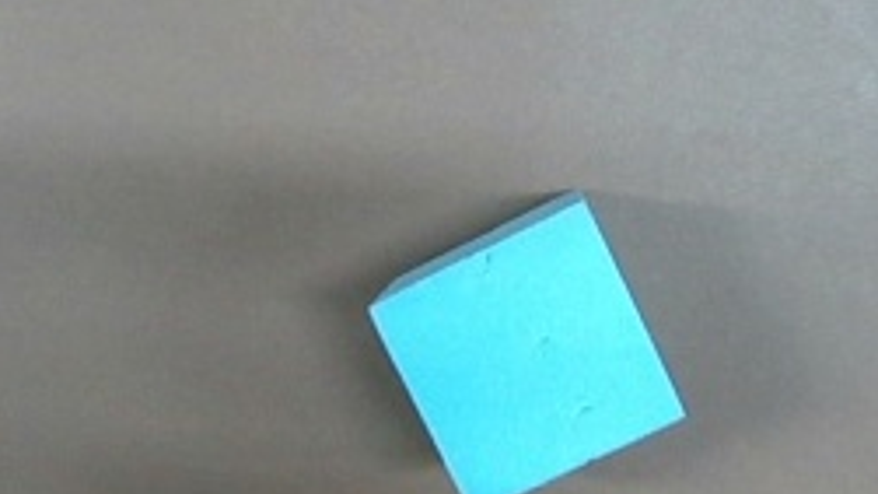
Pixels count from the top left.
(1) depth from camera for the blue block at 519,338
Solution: 33 cm
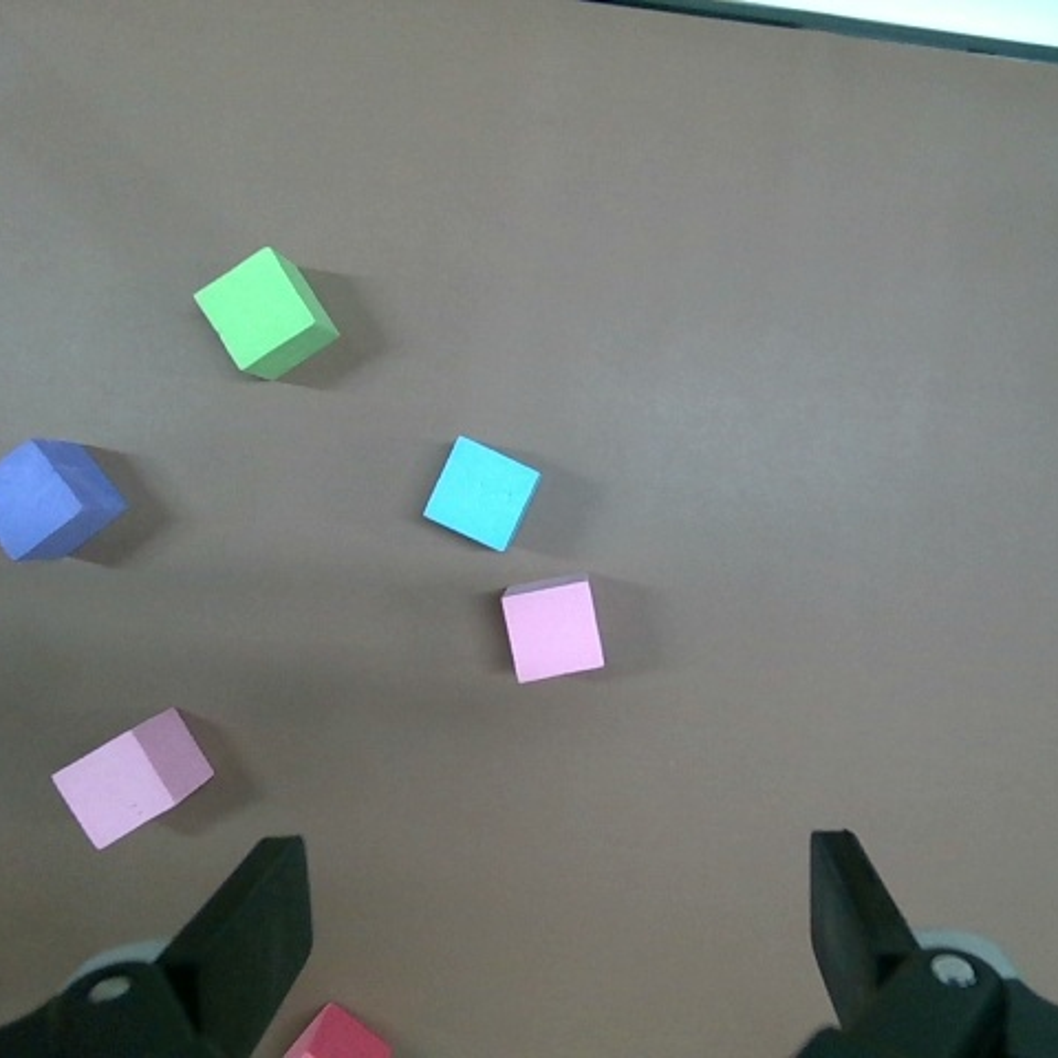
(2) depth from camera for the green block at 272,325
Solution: 56 cm
